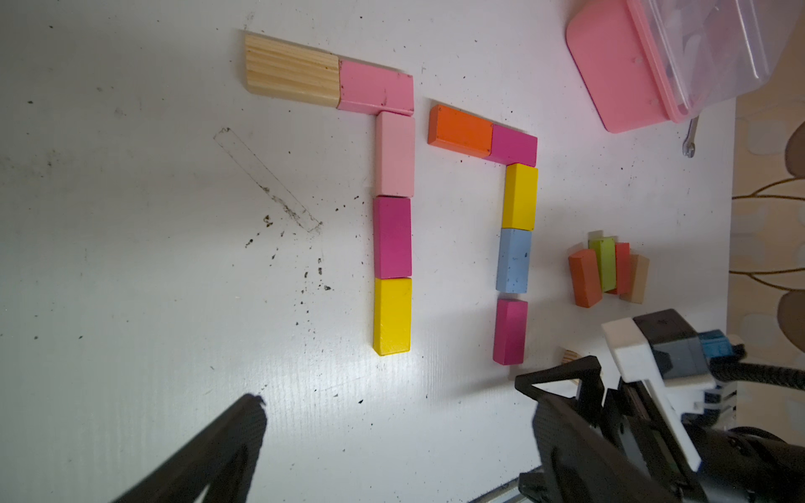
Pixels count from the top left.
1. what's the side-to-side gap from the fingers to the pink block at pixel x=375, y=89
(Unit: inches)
left 0.7 inches
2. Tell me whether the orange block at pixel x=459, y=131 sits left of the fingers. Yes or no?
no
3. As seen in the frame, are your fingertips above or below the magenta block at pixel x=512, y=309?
below
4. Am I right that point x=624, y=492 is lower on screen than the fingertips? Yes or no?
yes
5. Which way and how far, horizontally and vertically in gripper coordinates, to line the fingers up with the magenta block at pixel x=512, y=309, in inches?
right 4.4 inches, then down 3.4 inches
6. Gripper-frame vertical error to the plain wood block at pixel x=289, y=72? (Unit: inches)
up 4.1 inches
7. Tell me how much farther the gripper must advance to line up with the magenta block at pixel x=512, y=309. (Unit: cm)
16.1 centimeters
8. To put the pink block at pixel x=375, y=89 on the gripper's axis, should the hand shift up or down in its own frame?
up
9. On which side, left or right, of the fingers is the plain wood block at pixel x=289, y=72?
left
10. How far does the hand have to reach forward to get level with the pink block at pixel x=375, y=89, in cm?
18.0 centimeters
